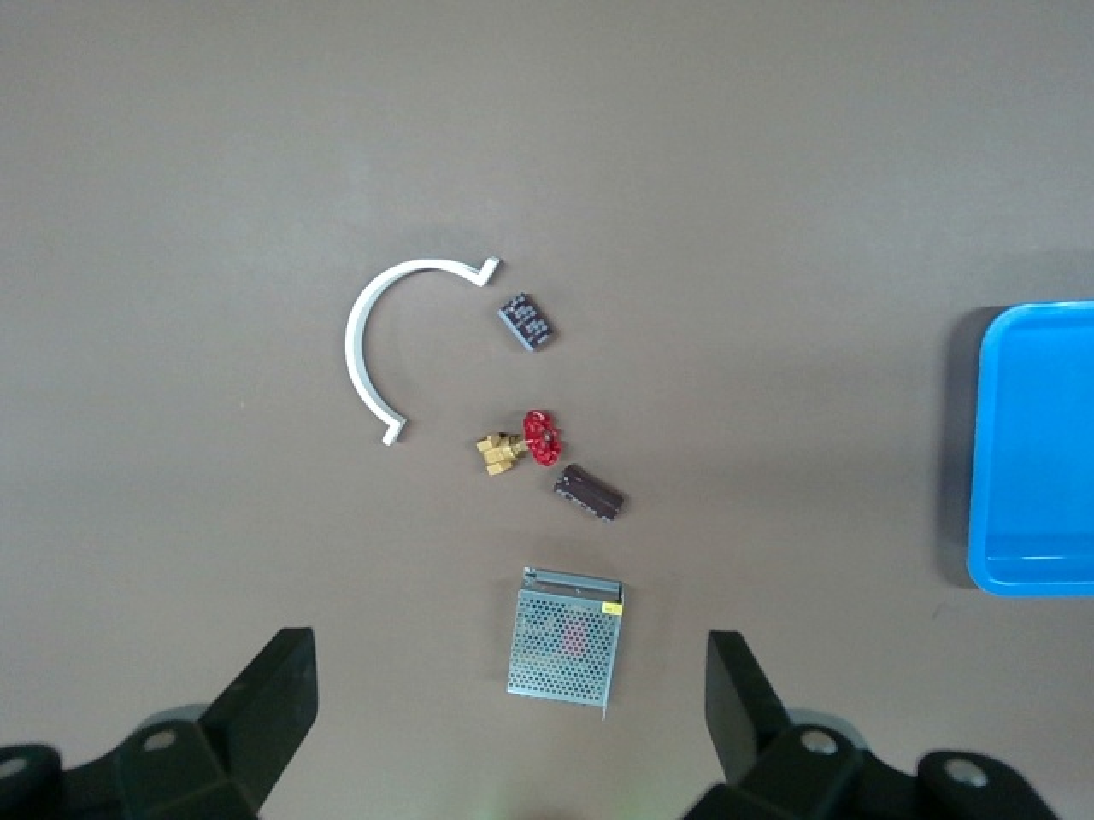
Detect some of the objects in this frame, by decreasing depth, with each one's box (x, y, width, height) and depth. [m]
1. metal power supply: [508, 567, 116, 147], 0.631 m
2. blue plastic tray: [968, 302, 126, 294], 0.610 m
3. white curved handle: [345, 256, 156, 190], 0.607 m
4. brass valve: [477, 410, 85, 65], 0.590 m
5. blue terminal block: [497, 292, 57, 60], 0.588 m

